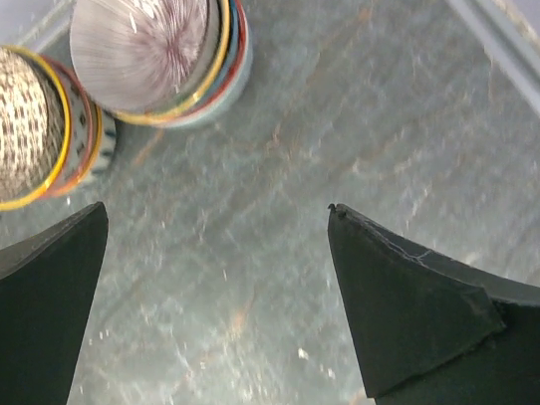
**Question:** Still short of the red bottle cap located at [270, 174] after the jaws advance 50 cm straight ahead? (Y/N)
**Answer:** This image doesn't seem to have a red bottle cap in it.

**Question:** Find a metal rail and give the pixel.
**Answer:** [480, 3]

